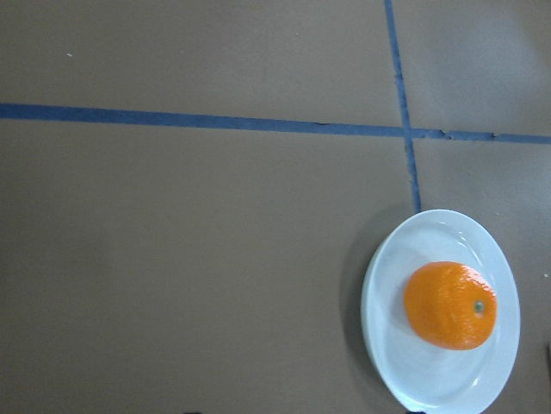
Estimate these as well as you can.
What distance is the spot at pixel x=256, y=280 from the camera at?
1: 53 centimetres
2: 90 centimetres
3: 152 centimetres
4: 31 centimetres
4: 31 centimetres
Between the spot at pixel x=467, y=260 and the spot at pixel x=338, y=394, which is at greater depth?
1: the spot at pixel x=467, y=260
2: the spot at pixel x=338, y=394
1: the spot at pixel x=467, y=260
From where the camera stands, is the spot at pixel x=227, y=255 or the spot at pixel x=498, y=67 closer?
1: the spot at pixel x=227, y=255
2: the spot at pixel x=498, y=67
1: the spot at pixel x=227, y=255
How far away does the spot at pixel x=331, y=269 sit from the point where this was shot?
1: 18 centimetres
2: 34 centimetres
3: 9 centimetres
2: 34 centimetres
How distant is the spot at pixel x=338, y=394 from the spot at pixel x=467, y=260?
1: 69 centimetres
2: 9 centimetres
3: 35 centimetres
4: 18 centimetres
4: 18 centimetres
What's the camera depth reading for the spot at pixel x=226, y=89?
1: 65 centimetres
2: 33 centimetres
2: 33 centimetres
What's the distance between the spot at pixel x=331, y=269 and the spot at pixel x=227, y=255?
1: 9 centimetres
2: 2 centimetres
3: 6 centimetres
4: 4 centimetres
1: 9 centimetres
